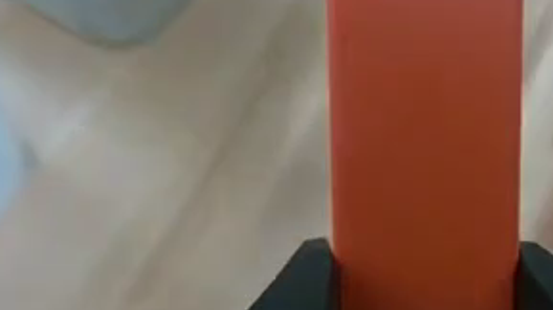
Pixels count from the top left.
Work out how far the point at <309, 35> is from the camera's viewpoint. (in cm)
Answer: 32.0 cm
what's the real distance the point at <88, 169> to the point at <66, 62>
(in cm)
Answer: 5.8 cm
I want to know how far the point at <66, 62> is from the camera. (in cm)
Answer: 31.3 cm
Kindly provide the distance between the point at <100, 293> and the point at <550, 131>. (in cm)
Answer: 21.8 cm
